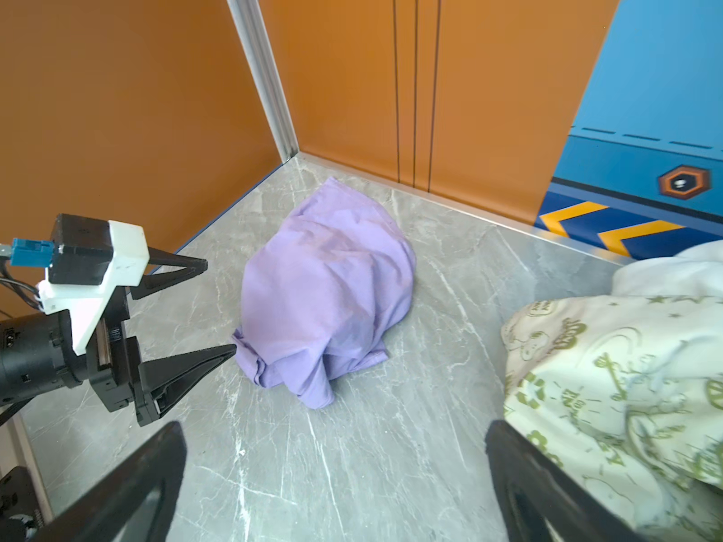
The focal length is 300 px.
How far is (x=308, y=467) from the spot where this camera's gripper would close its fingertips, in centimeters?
32.5

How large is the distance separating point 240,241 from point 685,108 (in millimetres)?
670

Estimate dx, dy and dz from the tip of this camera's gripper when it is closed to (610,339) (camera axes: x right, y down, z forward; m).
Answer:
(0.212, 0.004, 0.174)

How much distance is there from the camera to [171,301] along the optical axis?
539 mm

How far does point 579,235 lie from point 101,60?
2.728ft

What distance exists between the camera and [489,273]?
0.50m

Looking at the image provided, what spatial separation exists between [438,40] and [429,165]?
20.4 centimetres

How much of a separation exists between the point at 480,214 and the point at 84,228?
1.849ft

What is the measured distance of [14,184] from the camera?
1.386ft

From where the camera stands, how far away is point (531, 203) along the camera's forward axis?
0.55 m

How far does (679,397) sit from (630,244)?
29.7 centimetres

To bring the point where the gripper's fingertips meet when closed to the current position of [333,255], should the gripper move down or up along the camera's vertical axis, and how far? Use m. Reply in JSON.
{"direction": "up", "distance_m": 0.072}

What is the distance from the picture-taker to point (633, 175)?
0.44m

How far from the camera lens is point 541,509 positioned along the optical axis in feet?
0.25

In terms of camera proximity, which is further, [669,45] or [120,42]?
[120,42]

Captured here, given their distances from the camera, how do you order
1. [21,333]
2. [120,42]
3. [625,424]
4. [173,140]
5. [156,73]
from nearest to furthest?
1. [21,333]
2. [625,424]
3. [120,42]
4. [156,73]
5. [173,140]

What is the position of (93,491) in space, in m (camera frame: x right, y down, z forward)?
(-0.060, 0.046, 0.064)

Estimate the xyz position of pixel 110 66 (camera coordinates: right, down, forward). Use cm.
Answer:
(-41.9, -32.1, 46.4)

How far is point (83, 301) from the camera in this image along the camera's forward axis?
18.7cm

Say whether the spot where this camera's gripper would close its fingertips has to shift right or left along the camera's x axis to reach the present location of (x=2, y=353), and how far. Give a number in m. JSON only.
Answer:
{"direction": "left", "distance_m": 0.232}

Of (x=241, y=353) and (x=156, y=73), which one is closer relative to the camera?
(x=241, y=353)

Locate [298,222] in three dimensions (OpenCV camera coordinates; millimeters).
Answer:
(-127, -90, 593)

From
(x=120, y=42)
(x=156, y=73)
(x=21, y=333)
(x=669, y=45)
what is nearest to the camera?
(x=21, y=333)

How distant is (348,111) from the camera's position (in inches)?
25.44

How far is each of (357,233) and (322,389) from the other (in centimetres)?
29.7

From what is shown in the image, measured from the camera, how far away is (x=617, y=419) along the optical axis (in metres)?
0.28

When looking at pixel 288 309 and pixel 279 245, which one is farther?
pixel 279 245
